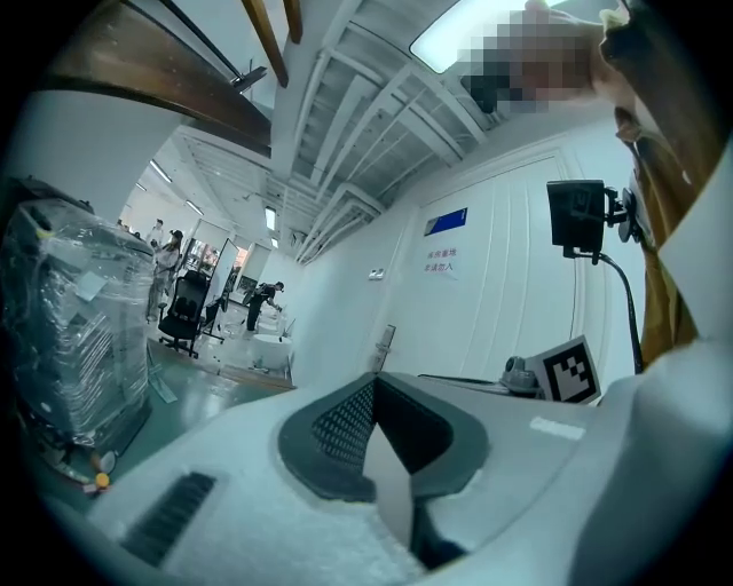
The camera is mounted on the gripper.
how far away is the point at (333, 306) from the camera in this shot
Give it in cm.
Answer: About 200.5 centimetres.
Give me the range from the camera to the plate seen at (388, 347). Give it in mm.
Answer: About 947 millimetres.
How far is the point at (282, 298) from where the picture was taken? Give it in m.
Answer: About 5.055 metres.
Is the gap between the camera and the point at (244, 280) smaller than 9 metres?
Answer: Yes.
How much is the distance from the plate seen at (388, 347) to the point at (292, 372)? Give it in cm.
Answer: About 233.9 centimetres.
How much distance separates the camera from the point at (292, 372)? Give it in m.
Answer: About 2.549 metres.
